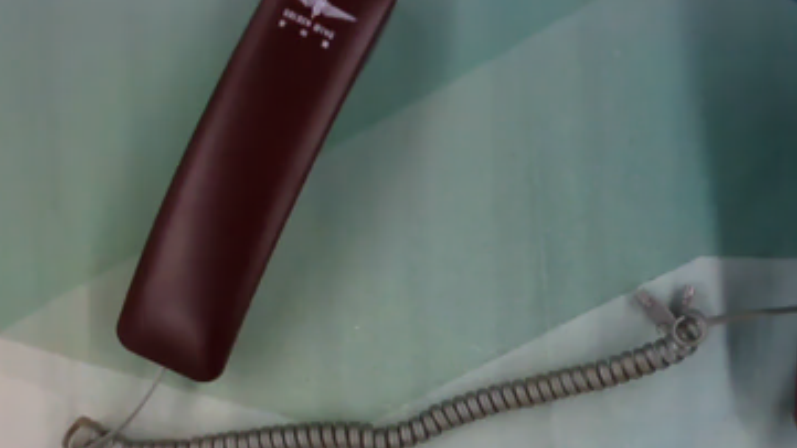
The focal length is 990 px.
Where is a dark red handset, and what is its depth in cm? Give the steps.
Position in the image: (325, 5)
Edges: (195, 130), (303, 180)
Size in the image = √((303 - 195)² + (180 - 130)²) = 119 px
Physical size ≈ 4.8 cm
Distance = focal length · physical size / size in the image = 990 · 4.8 / 119 = 39.9 cm
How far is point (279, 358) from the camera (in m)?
0.448
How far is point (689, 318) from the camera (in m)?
0.430
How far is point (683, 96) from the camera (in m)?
0.448
